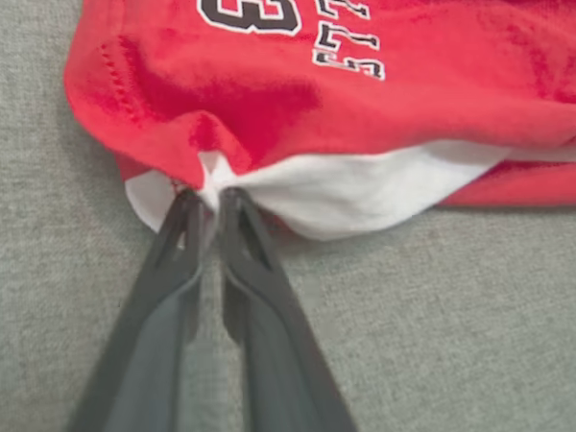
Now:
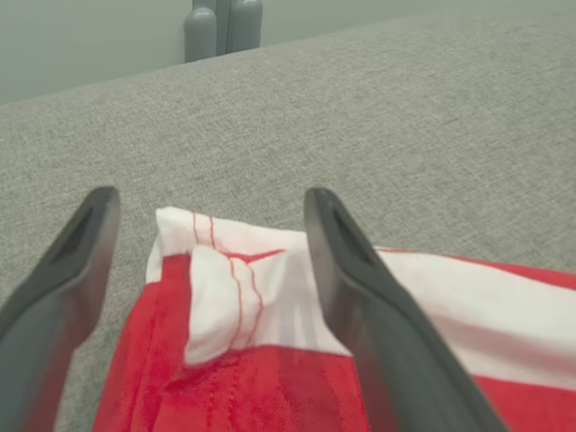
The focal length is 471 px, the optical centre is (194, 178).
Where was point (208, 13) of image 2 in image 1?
out of view
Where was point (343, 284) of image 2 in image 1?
on the gripper
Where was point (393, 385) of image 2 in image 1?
on the gripper
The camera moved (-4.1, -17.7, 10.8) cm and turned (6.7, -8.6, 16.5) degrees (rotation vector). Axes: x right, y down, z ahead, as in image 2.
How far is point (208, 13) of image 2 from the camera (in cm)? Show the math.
In image 1: out of view, so can't triangulate
Estimated depth ~ 54.4 cm
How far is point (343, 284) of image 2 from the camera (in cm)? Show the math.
In image 1: it moves with the camera, so can't triangulate
Estimated depth ~ 7.8 cm
